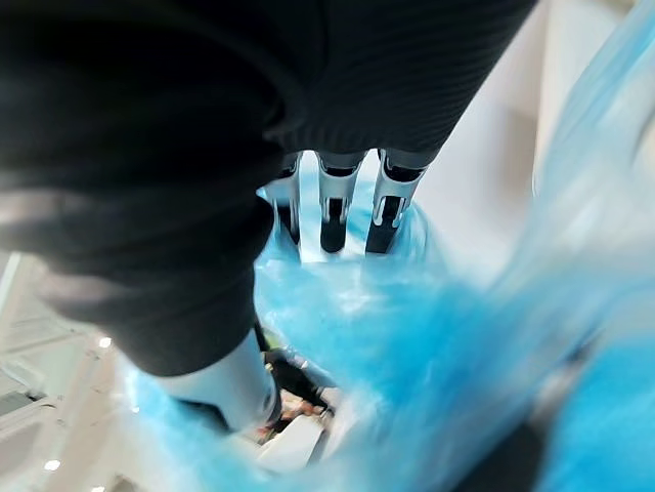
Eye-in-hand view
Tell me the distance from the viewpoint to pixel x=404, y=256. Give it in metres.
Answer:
0.17 m.
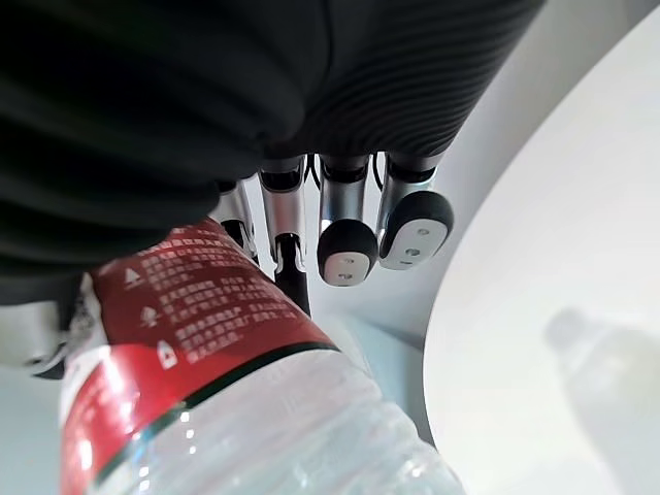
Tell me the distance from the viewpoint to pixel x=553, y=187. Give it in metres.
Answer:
0.30 m.
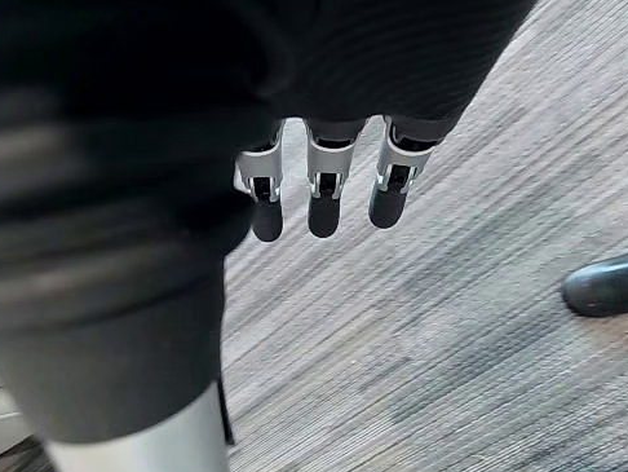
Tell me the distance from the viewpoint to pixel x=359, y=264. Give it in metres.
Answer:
0.60 m.
